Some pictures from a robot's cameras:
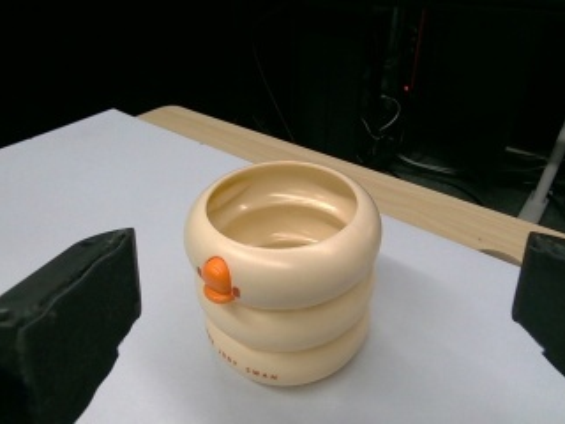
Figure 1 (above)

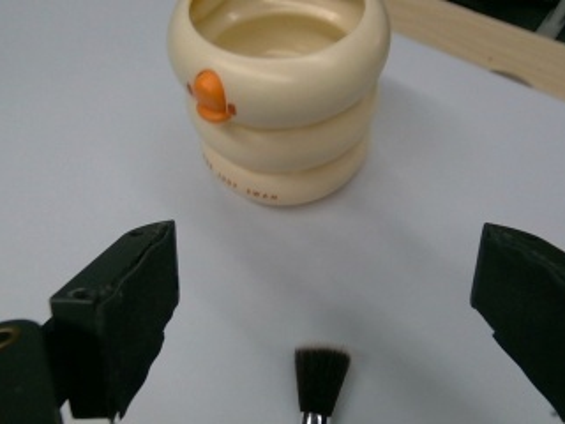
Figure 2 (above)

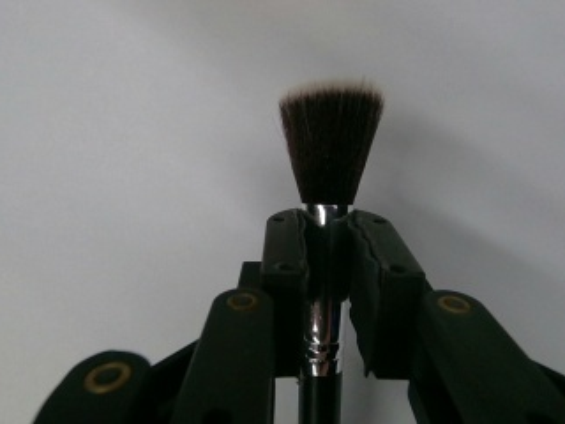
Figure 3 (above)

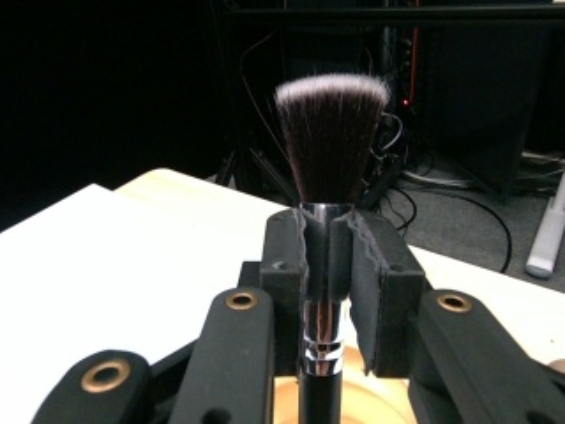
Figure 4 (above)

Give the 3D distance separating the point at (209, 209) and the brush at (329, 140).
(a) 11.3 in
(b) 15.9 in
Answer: b
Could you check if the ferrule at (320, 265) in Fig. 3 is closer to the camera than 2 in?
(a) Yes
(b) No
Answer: b
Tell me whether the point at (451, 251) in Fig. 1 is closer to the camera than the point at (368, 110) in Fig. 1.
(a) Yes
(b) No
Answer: a
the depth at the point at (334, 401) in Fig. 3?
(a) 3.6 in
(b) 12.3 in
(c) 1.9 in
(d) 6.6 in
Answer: a
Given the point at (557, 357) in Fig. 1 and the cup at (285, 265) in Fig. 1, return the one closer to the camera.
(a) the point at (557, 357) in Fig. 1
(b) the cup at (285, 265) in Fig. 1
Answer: a
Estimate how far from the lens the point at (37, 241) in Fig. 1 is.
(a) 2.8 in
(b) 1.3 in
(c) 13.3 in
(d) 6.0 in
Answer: c
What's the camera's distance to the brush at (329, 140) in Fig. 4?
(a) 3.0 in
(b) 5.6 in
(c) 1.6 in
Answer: a
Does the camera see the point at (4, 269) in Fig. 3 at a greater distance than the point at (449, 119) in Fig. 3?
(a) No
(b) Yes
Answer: b
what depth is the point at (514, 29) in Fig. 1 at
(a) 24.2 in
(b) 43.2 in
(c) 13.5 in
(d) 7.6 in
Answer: b
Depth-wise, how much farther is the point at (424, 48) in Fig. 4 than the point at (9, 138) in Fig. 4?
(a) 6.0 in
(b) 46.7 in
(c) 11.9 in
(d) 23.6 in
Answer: d
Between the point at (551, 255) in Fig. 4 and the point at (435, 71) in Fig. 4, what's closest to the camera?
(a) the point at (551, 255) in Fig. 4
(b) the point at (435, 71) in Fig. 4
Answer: a
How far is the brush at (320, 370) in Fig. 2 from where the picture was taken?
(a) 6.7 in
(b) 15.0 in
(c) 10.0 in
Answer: a
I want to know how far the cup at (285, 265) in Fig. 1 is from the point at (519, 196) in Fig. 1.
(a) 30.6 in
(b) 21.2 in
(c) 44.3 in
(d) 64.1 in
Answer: d
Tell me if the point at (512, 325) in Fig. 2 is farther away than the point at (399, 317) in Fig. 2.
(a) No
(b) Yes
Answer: a
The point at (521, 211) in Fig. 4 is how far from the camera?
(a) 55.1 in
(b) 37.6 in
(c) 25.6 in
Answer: a
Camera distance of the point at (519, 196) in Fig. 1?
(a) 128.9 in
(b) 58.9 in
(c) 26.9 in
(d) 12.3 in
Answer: b
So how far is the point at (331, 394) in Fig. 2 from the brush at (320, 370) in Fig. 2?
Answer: 0.4 in.
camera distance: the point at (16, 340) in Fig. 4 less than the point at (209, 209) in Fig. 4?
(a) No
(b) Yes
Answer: b
